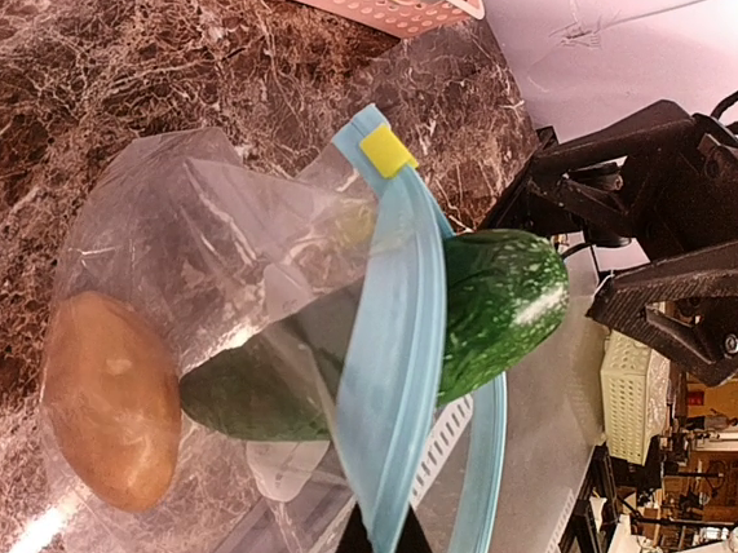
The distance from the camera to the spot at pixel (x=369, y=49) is 33.6 cm.
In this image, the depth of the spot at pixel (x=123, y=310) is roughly 18.7 cm.
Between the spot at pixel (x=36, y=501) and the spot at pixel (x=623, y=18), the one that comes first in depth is the spot at pixel (x=36, y=501).
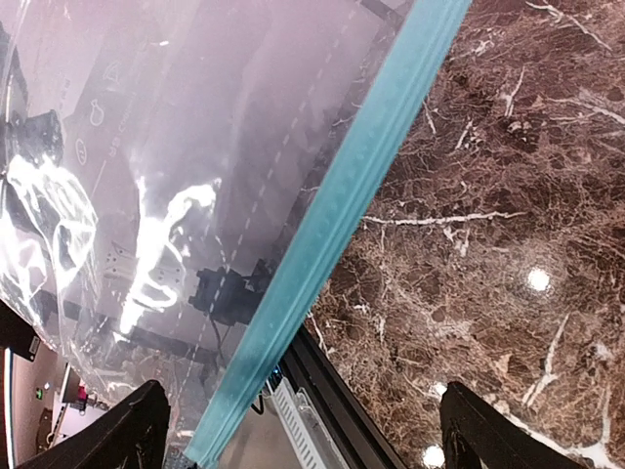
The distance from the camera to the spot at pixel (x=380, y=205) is 44.1 cm.
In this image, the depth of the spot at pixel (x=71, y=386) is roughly 77.6 cm.
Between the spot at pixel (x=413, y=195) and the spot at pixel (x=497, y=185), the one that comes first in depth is the spot at pixel (x=497, y=185).
